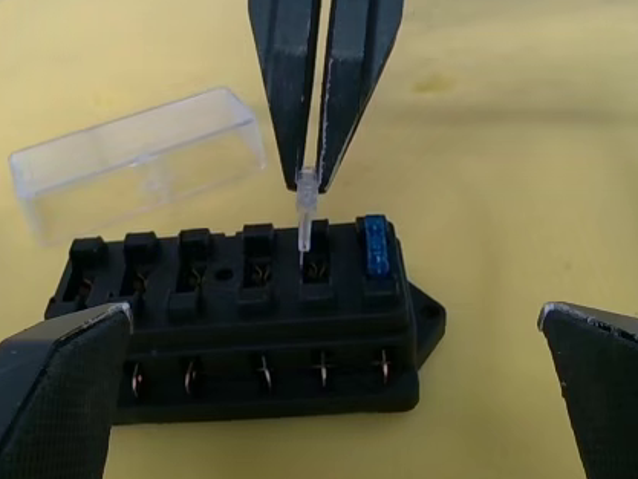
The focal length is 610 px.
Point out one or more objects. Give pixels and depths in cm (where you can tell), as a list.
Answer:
- clear cover (135, 162)
- blue fuse (375, 247): 14.5 cm
- fuse box (251, 323): 13.7 cm

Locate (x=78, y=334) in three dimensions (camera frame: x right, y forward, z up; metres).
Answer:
(-0.032, 0.079, -0.013)

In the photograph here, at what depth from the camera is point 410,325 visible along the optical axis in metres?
0.138

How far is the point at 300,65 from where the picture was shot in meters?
0.132

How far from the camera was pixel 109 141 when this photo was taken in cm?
22.7

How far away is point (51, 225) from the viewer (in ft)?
0.706

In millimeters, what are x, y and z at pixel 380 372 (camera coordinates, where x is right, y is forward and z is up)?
(14, 143, -31)

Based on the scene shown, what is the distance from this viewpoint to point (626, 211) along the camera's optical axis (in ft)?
0.640

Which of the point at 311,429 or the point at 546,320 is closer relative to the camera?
the point at 546,320

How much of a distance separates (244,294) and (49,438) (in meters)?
0.076

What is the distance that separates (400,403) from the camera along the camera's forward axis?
0.141 meters

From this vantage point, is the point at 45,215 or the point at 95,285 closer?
the point at 95,285

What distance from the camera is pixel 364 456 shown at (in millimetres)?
138

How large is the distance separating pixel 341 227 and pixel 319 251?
1.1 centimetres

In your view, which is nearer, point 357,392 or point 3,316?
point 357,392

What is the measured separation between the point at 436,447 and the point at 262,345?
0.047m

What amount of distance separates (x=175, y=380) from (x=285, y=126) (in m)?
0.066

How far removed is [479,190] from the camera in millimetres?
210
